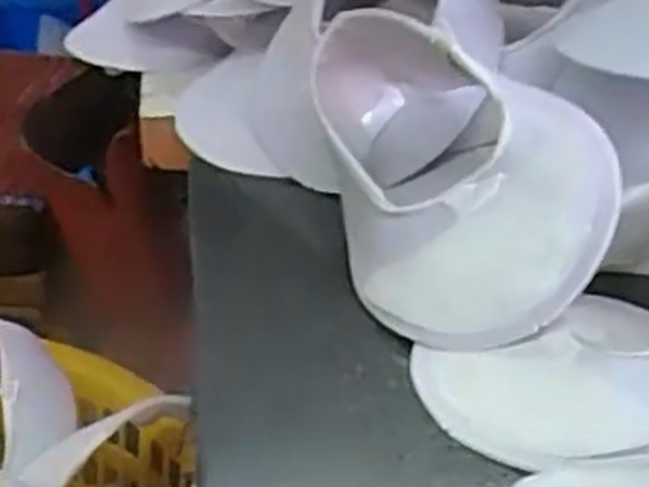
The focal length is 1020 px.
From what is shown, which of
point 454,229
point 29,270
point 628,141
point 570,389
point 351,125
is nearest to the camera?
point 570,389

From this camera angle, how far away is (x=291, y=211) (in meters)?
0.554

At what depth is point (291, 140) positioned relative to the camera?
0.544 m

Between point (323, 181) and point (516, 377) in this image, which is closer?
point (516, 377)

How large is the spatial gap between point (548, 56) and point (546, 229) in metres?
0.128

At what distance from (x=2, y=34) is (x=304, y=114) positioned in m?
1.228

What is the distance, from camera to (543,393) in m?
0.380

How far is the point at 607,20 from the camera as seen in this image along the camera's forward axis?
471mm

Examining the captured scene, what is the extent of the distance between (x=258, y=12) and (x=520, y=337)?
0.314 m

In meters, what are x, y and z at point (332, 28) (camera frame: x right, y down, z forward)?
(0.004, -0.099, 0.476)

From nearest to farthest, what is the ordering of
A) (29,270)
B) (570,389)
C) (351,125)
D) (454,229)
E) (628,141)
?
(570,389)
(454,229)
(628,141)
(351,125)
(29,270)

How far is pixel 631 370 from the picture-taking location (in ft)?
1.239

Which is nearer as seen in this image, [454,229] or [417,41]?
[454,229]

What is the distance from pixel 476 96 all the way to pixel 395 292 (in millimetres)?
124

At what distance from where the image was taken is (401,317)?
425 millimetres

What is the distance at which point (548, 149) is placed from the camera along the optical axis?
414mm

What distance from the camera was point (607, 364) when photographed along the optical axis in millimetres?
383

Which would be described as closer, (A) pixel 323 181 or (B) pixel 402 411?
(B) pixel 402 411

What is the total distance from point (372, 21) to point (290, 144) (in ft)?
0.331

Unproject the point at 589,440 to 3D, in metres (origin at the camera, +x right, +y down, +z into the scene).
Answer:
(0.096, 0.072, 0.362)

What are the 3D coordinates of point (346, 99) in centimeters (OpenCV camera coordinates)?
(1.1, -7.0, 50.1)

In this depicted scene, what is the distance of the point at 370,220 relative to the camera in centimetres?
44.4

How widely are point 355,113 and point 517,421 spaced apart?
19.4 centimetres
